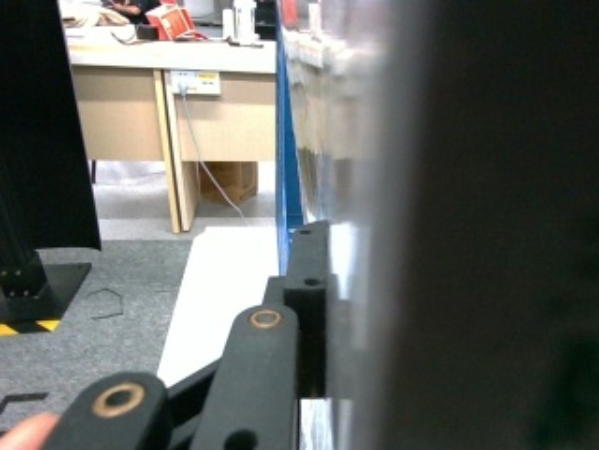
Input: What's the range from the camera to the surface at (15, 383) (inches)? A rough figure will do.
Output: 43in
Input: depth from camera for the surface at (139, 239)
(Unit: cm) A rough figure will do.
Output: 176cm
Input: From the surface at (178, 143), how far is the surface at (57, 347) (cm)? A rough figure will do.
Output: 82cm
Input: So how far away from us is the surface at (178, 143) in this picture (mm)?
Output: 1629mm
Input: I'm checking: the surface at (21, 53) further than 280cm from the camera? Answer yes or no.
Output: No
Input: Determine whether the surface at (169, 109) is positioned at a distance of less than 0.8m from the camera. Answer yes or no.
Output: No
